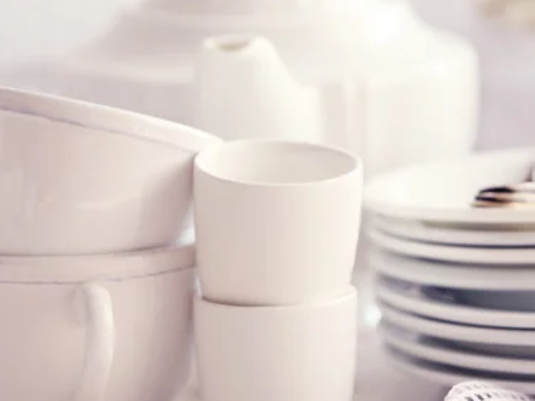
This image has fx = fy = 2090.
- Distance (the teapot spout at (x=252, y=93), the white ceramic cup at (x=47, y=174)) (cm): 14.7
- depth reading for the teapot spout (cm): 92.6
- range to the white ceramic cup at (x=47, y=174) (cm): 80.8
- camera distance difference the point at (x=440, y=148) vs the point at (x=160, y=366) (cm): 18.7
